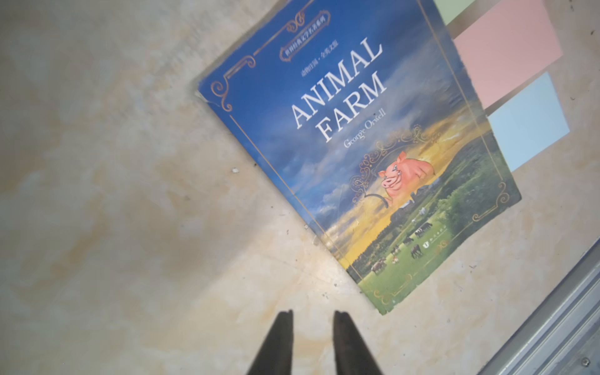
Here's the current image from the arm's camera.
After a horizontal flip of this photo, the pink sticky note at pixel (509, 44) would be on which side of the gripper: right or left?
left
Which of the pink sticky note at pixel (509, 44) or the blue sticky note at pixel (528, 122) leaves more empty space between itself and the bottom of the image?
the pink sticky note
Treating the picture as a map oriented with north at the top, which is further south: the pink sticky note at pixel (509, 44) or the blue sticky note at pixel (528, 122)?
the blue sticky note
